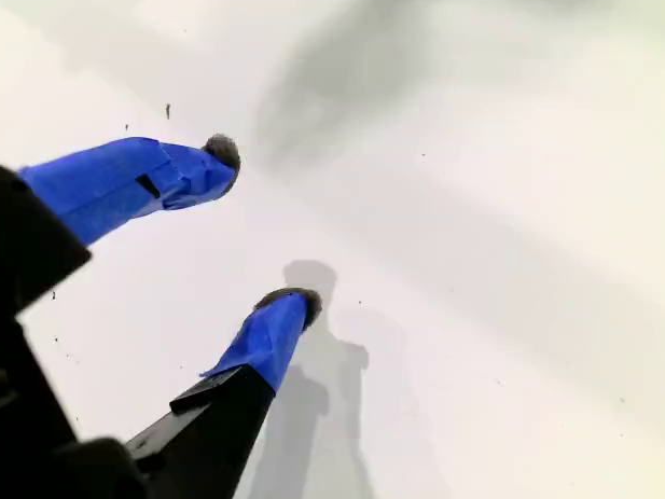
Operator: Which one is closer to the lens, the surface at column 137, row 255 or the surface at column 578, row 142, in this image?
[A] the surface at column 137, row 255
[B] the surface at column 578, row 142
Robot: [B] the surface at column 578, row 142
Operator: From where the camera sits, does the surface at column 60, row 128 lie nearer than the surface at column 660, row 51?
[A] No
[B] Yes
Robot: [A] No
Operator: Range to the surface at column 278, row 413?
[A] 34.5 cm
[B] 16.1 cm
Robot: [B] 16.1 cm
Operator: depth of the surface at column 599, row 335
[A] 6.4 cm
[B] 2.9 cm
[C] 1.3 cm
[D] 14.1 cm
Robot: [D] 14.1 cm
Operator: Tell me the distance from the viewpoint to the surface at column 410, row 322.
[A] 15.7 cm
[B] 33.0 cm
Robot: [A] 15.7 cm
